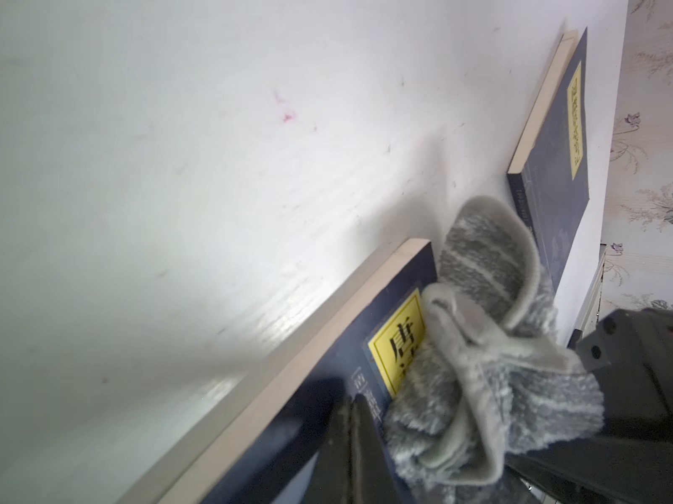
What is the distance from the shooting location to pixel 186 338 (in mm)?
76

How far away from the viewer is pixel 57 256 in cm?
5.8

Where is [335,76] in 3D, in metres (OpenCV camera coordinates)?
(0.000, -0.051, 0.087)

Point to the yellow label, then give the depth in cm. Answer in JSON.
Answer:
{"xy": [395, 349], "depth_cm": 10.9}

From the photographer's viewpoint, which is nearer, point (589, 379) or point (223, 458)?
point (223, 458)

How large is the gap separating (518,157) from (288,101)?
0.576ft

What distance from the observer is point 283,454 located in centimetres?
8.3

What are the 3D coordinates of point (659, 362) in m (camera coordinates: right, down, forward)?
(0.149, 0.048, 0.121)

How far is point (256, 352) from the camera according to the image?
0.293ft

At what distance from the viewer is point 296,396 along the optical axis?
0.272 feet

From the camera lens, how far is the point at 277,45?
0.075 m

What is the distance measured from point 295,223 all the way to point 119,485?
3.03 inches

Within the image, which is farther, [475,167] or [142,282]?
[475,167]

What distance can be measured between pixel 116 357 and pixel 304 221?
0.056 metres

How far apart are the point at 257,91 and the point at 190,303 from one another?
0.178ft

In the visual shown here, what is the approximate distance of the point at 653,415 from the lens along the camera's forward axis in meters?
0.115

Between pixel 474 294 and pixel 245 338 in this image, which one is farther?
pixel 474 294

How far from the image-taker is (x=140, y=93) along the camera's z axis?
0.061 meters
